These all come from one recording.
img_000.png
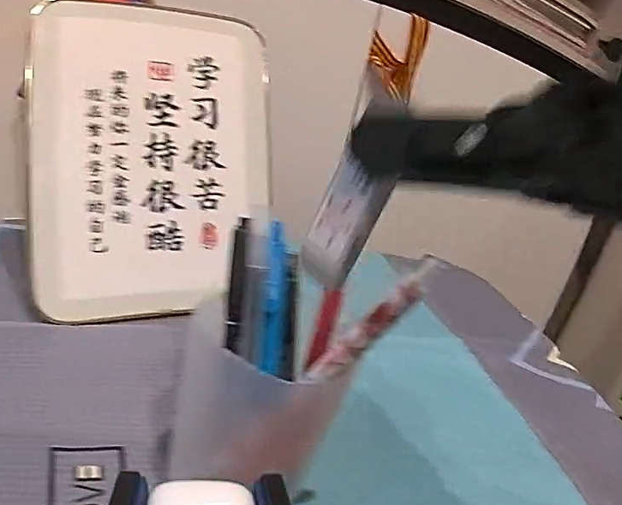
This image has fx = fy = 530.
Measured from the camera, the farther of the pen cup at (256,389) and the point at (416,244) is the point at (416,244).
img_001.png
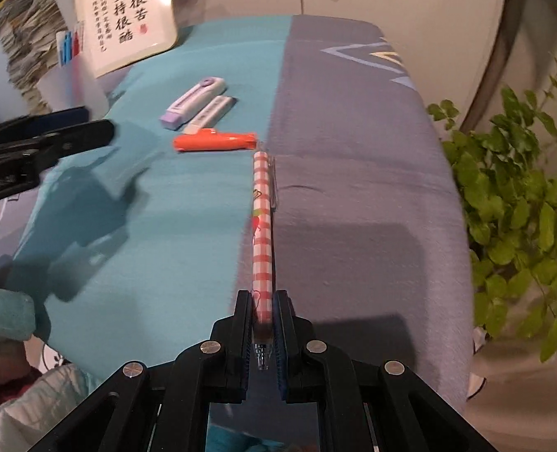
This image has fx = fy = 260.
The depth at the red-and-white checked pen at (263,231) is 14.0 centimetres.
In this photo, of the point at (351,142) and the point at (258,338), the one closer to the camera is the point at (258,338).
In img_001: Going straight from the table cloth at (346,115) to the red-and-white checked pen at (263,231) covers 13.5 centimetres.
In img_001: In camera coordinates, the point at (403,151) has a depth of 17.7 centimetres.
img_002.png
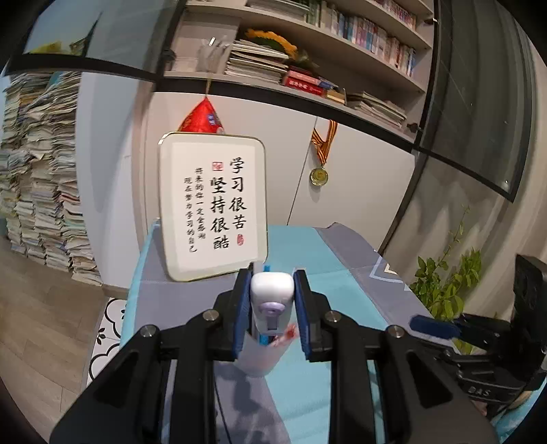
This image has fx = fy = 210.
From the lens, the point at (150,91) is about 43.9 centimetres away.
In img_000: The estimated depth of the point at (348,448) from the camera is 30.2 centimetres.
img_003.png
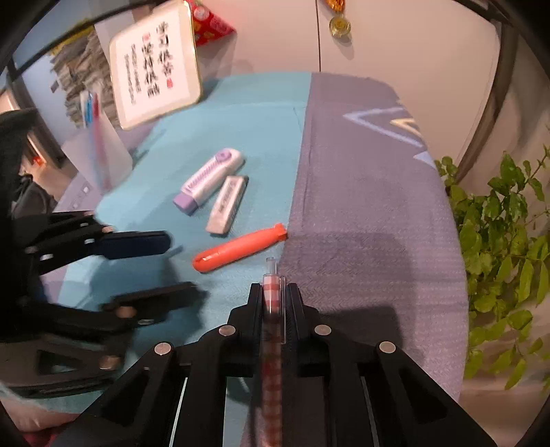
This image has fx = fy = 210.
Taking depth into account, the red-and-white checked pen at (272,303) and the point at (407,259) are 10.0 centimetres apart.
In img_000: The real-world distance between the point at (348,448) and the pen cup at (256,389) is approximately 13.6 centimetres.
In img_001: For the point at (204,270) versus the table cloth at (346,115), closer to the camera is the point at (204,270).
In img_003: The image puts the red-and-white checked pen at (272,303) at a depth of 11.1 centimetres.
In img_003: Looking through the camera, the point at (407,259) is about 12.9 centimetres away.
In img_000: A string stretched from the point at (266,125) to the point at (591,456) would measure 38.4 centimetres.
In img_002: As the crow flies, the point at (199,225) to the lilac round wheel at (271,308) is 24.9 centimetres.
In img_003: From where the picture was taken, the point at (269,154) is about 20.2 centimetres away.
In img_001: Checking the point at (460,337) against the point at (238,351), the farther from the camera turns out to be the point at (460,337).
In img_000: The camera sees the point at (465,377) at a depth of 42.3 centimetres.
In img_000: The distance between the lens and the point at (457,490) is 29.4 centimetres.
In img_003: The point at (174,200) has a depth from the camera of 16.8 centimetres.
